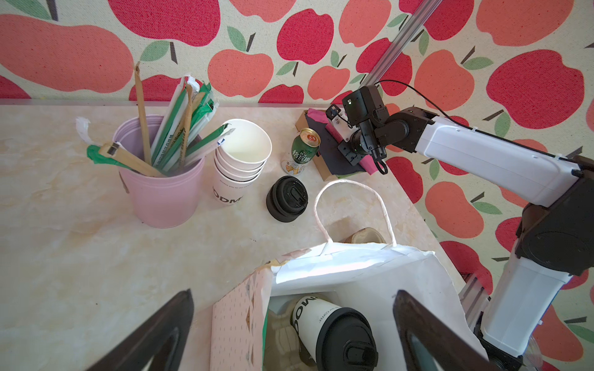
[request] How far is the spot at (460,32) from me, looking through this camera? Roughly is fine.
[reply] Approx. 61 cm
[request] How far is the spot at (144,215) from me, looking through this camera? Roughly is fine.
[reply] Approx. 34 cm
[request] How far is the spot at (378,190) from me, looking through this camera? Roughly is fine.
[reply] Approx. 69 cm
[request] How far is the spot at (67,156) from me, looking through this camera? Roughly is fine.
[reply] Approx. 36 cm
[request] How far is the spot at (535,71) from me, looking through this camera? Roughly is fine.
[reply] Approx. 51 cm
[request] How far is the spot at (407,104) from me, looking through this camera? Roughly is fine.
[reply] Approx. 76 cm
